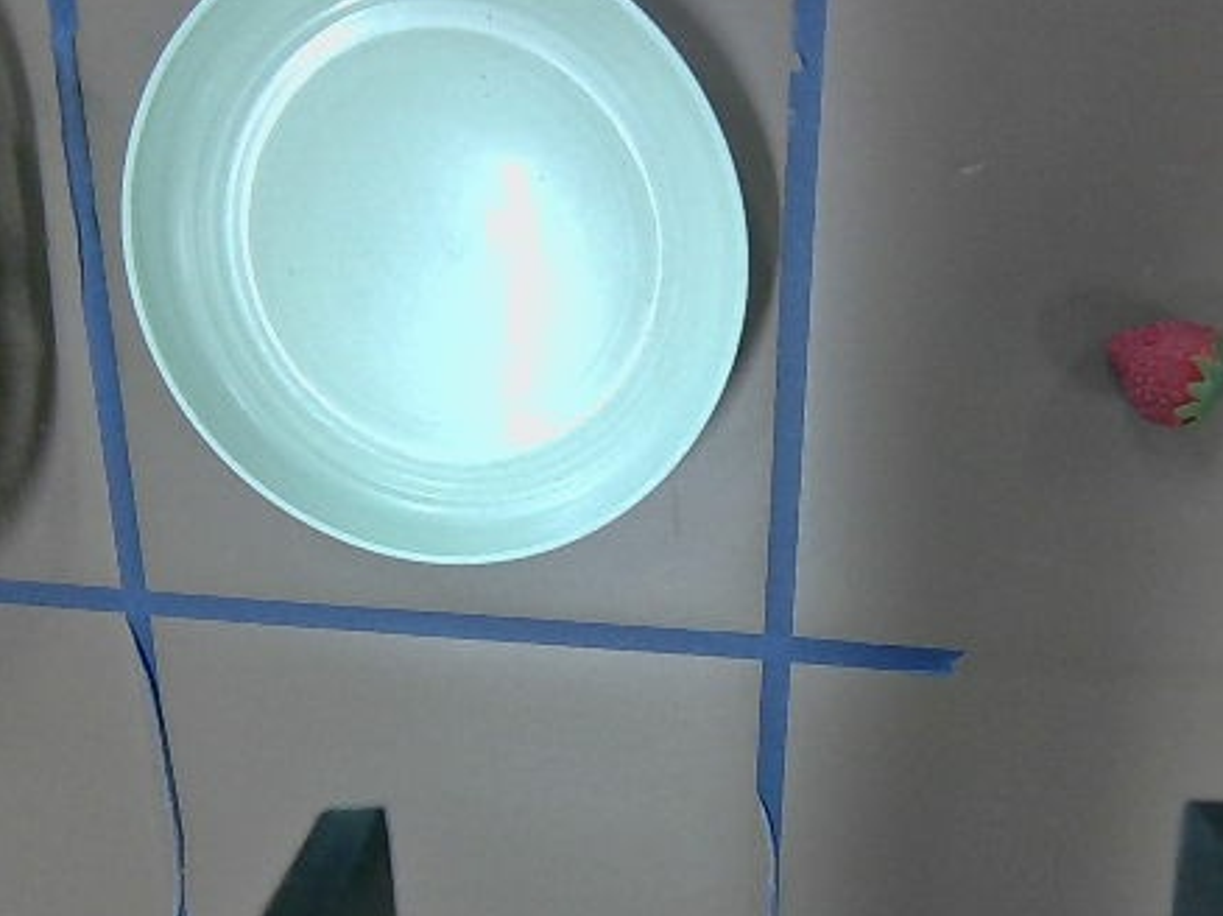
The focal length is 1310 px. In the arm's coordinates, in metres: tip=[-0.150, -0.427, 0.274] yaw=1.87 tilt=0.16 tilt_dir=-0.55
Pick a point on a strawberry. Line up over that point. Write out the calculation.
Strawberry: at (1176, 367)
Spot straight below the gripper: (843, 375)
Error right in the picture ≈ 0.096 m
Error up in the picture ≈ 0.008 m
Picture right, in the arm's axes = (cos(yaw), sin(yaw)) = (cos(1.87), sin(1.87)) = (-0.295, 0.956)
Picture up, in the arm's axes = (-sin(yaw), cos(yaw)) = (-0.956, -0.295)
Move = error right · picture right + error up · picture up = 0.096 · (-0.295, 0.956) + 0.008 · (-0.956, -0.295) = (-0.036, 0.089) m
New position = tip + move = (-0.150, -0.427) + (-0.036, 0.089) = (-0.186, -0.338) m
Distance to move = √((-0.036)² + 0.089²) = 0.096 m
Already lined up (within 0.02 m)? 0.096 ≥ 0.02, so no
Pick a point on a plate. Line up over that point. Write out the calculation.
Plate: at (436, 216)
Spot straight below the gripper: (843, 375)
Error right in the picture ≈ -0.127 m
Error up in the picture ≈ 0.052 m
Picture right, in the arm's axes = (cos(yaw), sin(yaw)) = (cos(1.87), sin(1.87)) = (-0.295, 0.956)
Picture up, in the arm's axes = (-sin(yaw), cos(yaw)) = (-0.956, -0.295)
Move = error right · picture right + error up · picture up = -0.127 · (-0.295, 0.956) + 0.052 · (-0.956, -0.295) = (-0.012, -0.137) m
New position = tip + move = (-0.150, -0.427) + (-0.012, -0.137) = (-0.162, -0.564) m
Distance to move = √((-0.012)² + (-0.137)²) = 0.138 m
Already lined up (within 0.02 m)? 0.138 ≥ 0.02, so no
